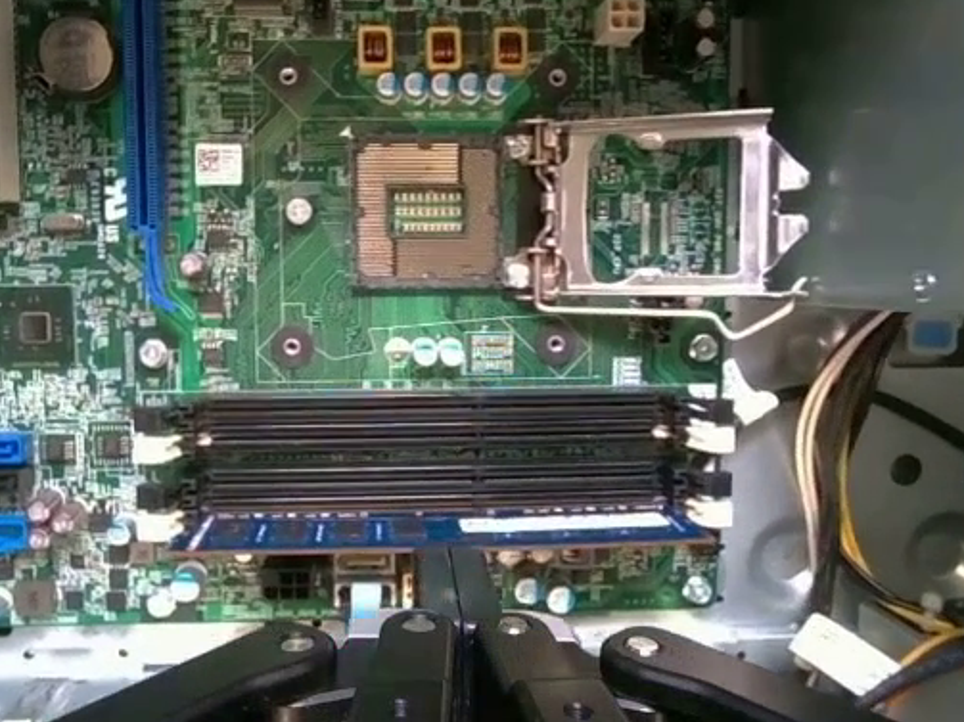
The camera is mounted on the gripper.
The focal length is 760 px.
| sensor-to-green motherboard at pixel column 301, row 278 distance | 0.212 m |
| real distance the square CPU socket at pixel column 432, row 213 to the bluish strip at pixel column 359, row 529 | 0.088 m |
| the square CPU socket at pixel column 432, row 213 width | 0.039 m |
